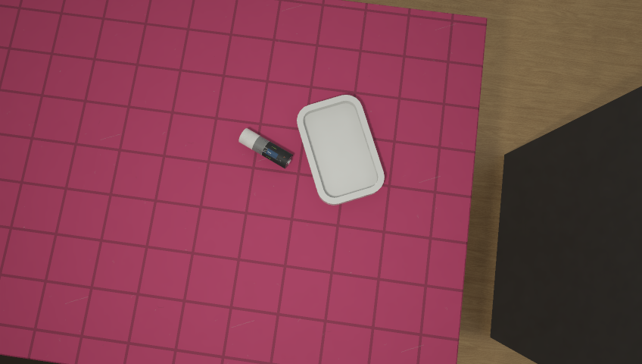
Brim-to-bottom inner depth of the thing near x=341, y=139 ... 0.011 meters
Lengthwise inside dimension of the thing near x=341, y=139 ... 0.118 meters
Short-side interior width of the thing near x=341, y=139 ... 0.071 meters
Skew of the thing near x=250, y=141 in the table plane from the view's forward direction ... 56°
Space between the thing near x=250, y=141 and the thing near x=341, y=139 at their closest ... 0.017 meters
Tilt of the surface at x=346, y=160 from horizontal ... 0°
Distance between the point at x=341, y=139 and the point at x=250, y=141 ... 0.117 meters
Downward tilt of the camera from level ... 82°
